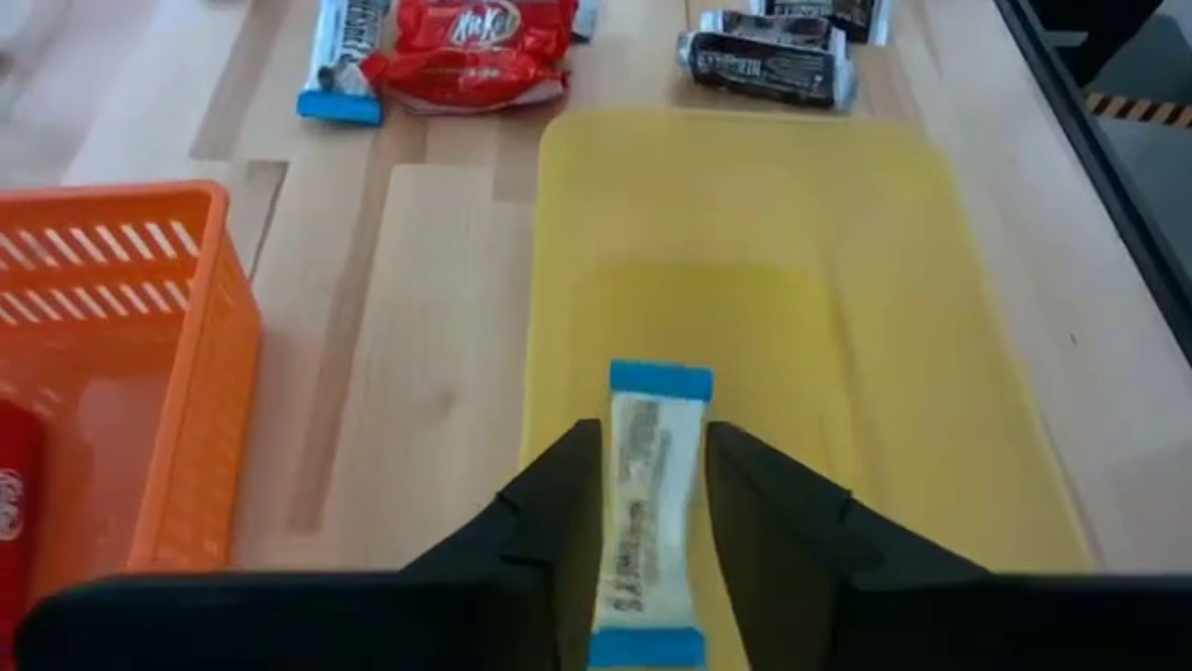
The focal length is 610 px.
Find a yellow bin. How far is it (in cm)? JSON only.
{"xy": [783, 222], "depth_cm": 23.1}
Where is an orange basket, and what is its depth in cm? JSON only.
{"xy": [129, 355], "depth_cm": 20.7}
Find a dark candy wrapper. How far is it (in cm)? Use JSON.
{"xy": [773, 60], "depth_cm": 28.7}
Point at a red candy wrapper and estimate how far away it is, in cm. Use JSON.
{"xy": [472, 45], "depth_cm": 27.5}
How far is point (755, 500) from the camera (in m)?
0.080
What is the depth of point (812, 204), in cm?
22.3
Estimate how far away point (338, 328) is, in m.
0.220
